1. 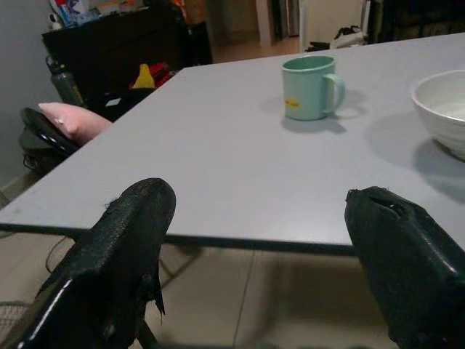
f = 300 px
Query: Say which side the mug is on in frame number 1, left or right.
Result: Right.
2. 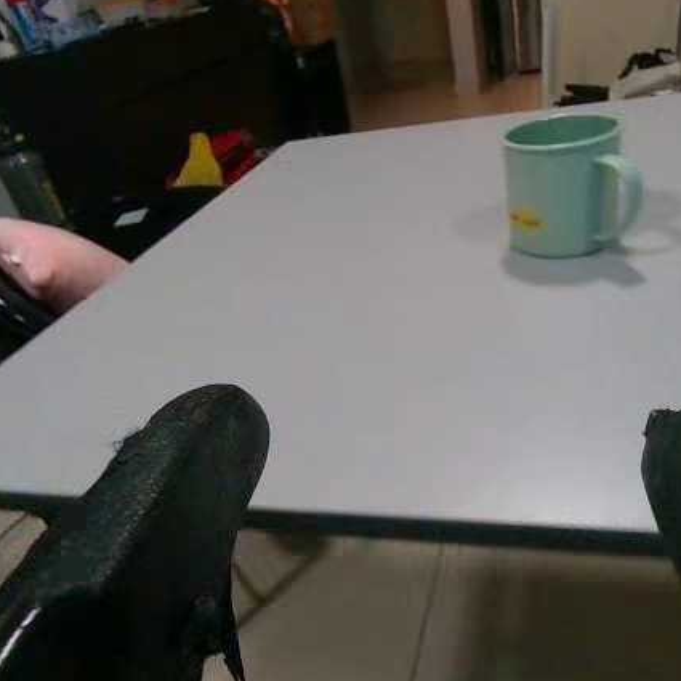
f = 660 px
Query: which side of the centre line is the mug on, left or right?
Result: Right.
